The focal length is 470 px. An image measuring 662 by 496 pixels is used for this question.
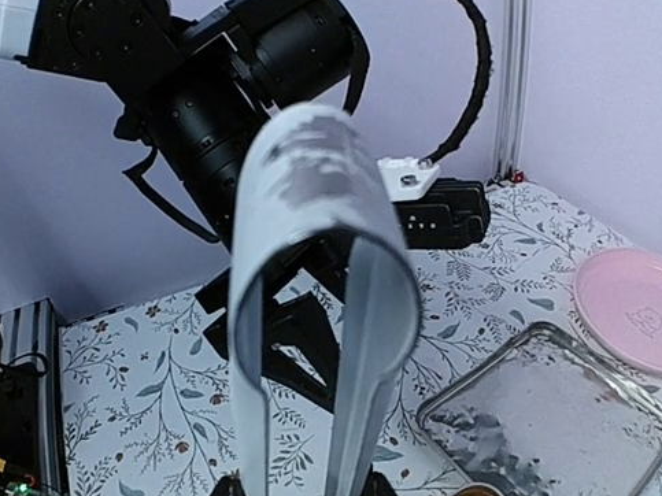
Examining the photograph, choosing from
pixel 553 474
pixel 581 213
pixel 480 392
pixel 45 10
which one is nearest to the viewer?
pixel 45 10

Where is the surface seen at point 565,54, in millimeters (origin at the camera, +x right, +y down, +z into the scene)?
(338, -275, 574)

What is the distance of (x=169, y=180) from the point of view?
20.14 inches

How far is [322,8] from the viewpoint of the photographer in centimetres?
21.6

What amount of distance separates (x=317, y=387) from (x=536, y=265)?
387 millimetres

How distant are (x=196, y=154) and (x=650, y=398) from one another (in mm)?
425

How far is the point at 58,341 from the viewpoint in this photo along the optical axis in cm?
46.2

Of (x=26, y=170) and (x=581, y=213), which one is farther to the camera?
(x=581, y=213)

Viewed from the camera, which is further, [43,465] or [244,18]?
[43,465]

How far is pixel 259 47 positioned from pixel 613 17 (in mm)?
521

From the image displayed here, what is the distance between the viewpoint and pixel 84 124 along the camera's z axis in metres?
0.442

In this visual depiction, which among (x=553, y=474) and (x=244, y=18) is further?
(x=553, y=474)

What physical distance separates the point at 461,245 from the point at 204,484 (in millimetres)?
272

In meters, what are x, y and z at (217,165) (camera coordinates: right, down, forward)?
(-0.056, -0.042, 0.226)

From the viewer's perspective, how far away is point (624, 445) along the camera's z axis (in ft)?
1.039

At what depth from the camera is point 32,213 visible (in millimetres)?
459

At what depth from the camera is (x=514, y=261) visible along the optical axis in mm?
535

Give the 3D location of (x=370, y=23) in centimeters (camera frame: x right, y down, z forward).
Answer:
(5.2, -27.6, 53.2)

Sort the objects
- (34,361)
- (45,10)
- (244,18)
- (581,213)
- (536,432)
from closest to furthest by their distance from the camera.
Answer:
(45,10)
(244,18)
(536,432)
(34,361)
(581,213)

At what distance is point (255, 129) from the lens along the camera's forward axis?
232mm

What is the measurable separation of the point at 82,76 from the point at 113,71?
1.5 centimetres

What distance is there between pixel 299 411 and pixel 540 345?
0.782 ft

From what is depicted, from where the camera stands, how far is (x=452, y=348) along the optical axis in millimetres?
431
